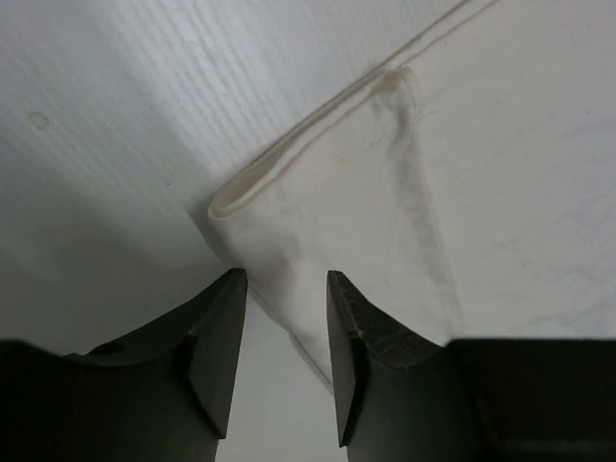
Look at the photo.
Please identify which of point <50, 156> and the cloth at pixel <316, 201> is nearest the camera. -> Point <50, 156>
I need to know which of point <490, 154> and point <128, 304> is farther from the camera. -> Point <490, 154>
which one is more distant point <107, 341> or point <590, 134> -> Point <590, 134>
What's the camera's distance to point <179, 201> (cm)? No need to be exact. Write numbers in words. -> Fourteen centimetres
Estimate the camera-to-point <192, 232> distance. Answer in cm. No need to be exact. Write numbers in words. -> Fourteen centimetres
